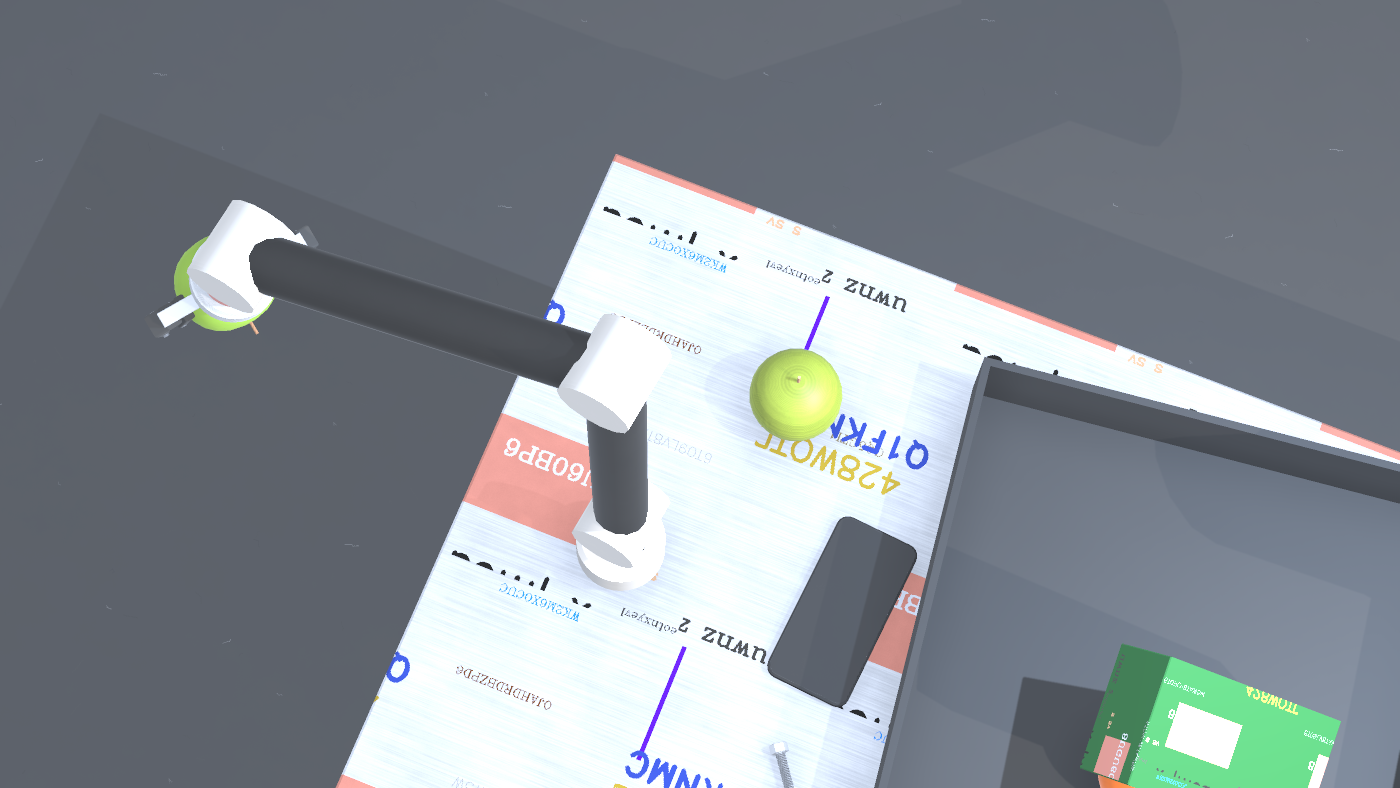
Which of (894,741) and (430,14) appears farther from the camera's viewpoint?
(430,14)

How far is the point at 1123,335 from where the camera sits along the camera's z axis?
3.04m

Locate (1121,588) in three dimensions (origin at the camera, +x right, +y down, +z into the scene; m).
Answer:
(0.328, 0.152, 2.262)

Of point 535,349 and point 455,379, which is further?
point 455,379

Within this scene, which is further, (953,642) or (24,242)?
(24,242)

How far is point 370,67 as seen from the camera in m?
3.10

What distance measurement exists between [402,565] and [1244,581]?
98.8 cm

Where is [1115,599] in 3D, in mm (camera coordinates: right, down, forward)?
(323, 160, 2260)

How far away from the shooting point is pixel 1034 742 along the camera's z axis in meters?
2.22

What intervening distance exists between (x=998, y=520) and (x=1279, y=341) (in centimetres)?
86.3

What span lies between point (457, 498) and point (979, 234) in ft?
2.02

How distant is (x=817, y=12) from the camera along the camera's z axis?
3.14 meters

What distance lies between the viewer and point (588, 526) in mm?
2151

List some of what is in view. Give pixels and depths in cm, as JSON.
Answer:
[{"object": "phone", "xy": [842, 611], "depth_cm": 224.5}, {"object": "box", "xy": [1202, 730], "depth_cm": 208.6}]

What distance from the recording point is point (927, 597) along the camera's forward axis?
218.1 cm

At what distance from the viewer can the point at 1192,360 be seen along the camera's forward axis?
303.0cm

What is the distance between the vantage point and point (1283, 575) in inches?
89.35

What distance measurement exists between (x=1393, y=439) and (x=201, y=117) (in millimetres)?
1295
